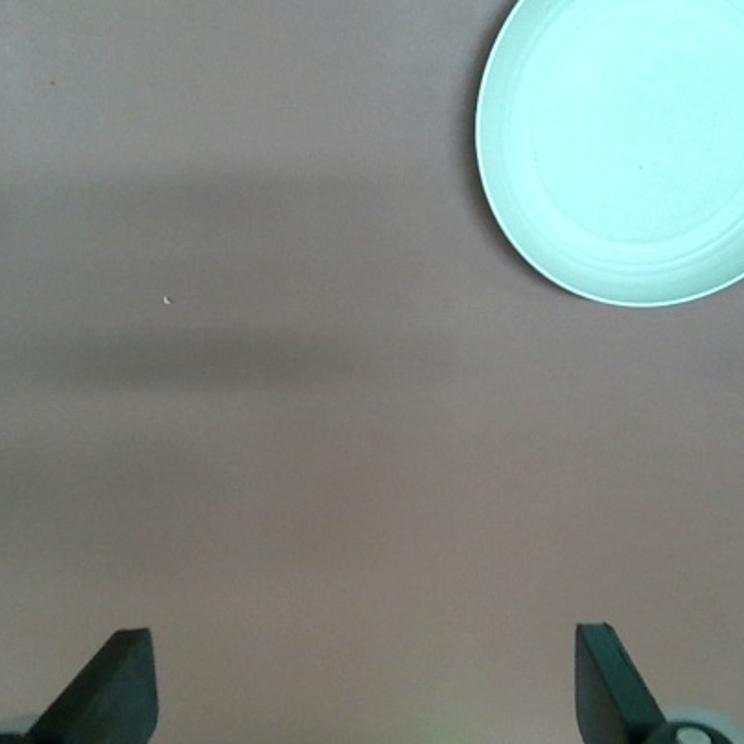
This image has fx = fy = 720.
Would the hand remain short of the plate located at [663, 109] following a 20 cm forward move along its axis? Yes.
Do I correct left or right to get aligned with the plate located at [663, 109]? right
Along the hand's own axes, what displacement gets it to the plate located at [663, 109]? Right: 16.9 cm, up: 19.3 cm, forward: 29.9 cm.
